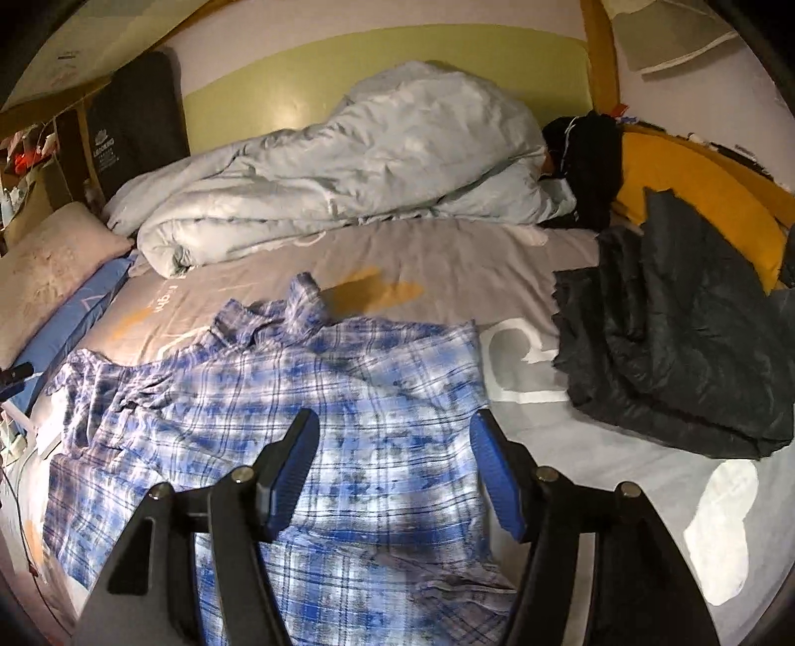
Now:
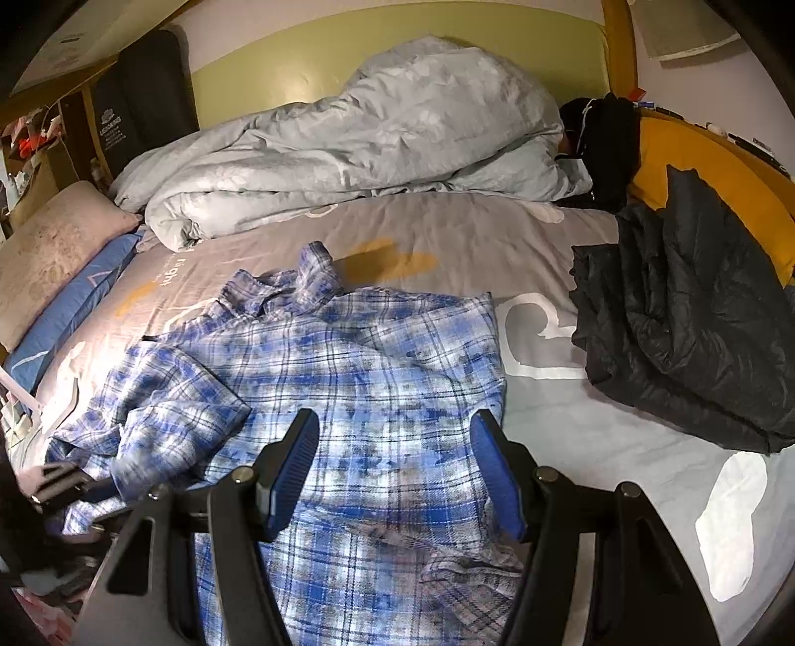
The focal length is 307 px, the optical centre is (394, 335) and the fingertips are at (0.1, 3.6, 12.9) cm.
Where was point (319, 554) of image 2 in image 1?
[313, 575]
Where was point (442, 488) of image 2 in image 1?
[428, 512]
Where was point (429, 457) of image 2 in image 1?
[416, 482]
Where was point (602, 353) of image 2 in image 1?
[583, 375]
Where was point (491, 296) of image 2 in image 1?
[475, 323]
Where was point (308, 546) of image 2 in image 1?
[302, 568]
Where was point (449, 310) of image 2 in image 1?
[434, 339]
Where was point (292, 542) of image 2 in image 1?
[287, 565]
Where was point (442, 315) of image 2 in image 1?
[427, 345]
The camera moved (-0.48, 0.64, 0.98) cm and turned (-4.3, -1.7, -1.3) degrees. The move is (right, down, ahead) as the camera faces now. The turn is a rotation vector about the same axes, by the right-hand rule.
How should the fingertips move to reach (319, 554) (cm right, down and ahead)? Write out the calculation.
Same point in image 1: (313, 575)
Lens distortion: too large to triangulate
Depth by eye ≈ 15.9 cm
Right of the camera ≈ -5.0 cm
Down from the camera ≈ 14.4 cm
Offset = (right, down, depth) - fingertips = (-5.0, 14.4, 15.9) - (0.1, 3.6, 12.9) = (-5.1, 10.8, 3.0) cm
Between the fingers? no
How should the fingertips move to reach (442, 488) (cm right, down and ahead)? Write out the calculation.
Same point in image 1: (428, 512)
Lens distortion: noticeable, but triangulation still works here
With the camera's turn undone = (428, 512) rotated by (4.3, 1.7, 1.3) degrees = (432, 484)
Disparity in x = 432 - 442 = -10 px
Pixels from centre = 432 - 394 = 38 px
Depth = (focal length · move right - pixels from centre · move ahead) / disparity = (307 · (-0.48) - 38 · 0.98) / (-10) = (-147.36 - 37.24) / (-10) = -184.6 / (-10) = 18.5 cm
Right of the camera ≈ 3.2 cm
Down from the camera ≈ 10.3 cm
Offset = (right, down, depth) - fingertips = (3.2, 10.3, 18.5) - (0.1, 3.6, 12.9) = (3.1, 6.7, 5.6) cm
Between the fingers? no
